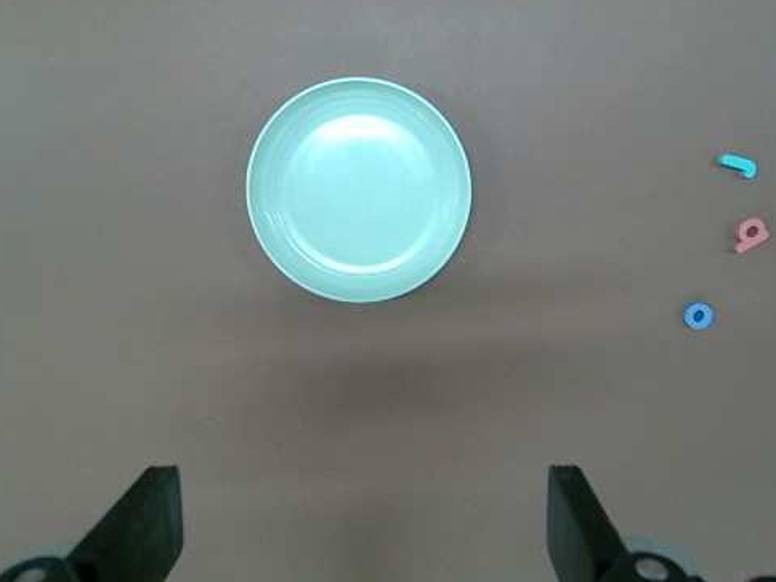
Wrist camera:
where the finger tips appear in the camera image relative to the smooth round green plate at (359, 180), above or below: below
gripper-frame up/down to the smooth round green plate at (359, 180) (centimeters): up 8.5
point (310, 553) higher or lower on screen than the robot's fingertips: lower
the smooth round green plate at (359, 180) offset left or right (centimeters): left 3.2
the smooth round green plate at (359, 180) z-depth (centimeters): 56.5
